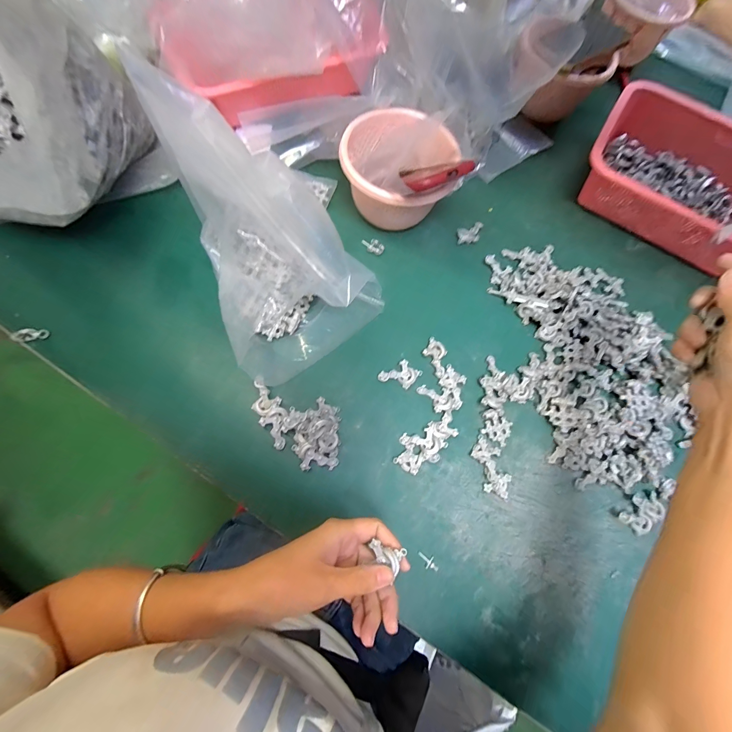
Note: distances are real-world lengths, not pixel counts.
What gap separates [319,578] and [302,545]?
2.6 cm

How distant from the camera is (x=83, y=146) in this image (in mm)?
364

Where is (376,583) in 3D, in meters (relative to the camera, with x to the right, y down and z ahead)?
(0.008, 0.162, 0.244)

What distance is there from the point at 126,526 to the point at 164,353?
90.6cm

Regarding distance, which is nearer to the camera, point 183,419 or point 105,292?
point 183,419

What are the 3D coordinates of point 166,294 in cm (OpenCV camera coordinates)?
(-25.0, -9.0, 41.0)

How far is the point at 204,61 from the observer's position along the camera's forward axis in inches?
17.11

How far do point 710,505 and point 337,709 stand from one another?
0.358 metres

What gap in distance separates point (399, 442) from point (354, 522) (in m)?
0.125

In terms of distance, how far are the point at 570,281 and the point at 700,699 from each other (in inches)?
15.84

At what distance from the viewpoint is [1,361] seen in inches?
42.52

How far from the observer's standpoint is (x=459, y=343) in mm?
428

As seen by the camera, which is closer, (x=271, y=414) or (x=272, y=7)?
(x=271, y=414)

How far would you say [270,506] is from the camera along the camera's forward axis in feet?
1.135

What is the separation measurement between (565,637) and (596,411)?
241 mm

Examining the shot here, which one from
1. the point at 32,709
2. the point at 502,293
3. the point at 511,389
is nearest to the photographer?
the point at 32,709

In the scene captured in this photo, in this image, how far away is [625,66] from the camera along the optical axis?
0.614m

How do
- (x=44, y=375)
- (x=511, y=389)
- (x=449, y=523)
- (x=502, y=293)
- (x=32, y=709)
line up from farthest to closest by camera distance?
(x=44, y=375) > (x=502, y=293) > (x=511, y=389) > (x=449, y=523) > (x=32, y=709)

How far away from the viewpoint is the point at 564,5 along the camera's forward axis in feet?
1.841

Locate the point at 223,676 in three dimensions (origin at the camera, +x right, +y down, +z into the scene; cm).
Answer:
(-9.5, 20.8, 21.9)

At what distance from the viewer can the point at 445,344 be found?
425 mm

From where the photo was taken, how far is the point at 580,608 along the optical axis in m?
0.338

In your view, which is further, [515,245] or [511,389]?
[515,245]
